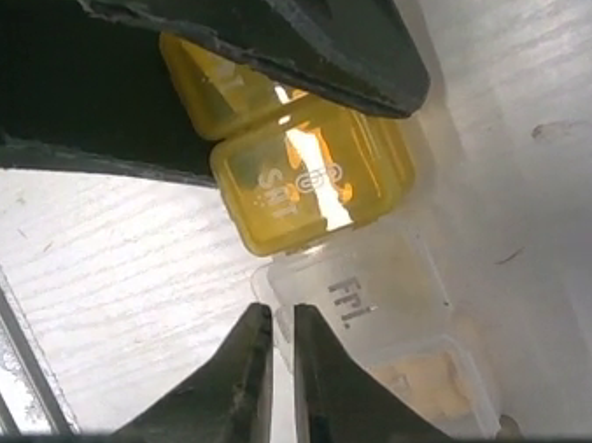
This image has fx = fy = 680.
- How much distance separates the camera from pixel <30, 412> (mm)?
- 261 millimeters.
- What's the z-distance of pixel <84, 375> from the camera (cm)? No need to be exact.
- 24 centimeters.
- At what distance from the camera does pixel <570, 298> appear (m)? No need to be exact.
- 0.16 meters.
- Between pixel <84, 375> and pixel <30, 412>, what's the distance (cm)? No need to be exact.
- 4 centimeters.
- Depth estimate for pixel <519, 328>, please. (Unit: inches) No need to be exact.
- 6 inches.
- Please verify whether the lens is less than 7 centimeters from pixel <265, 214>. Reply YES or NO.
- NO.
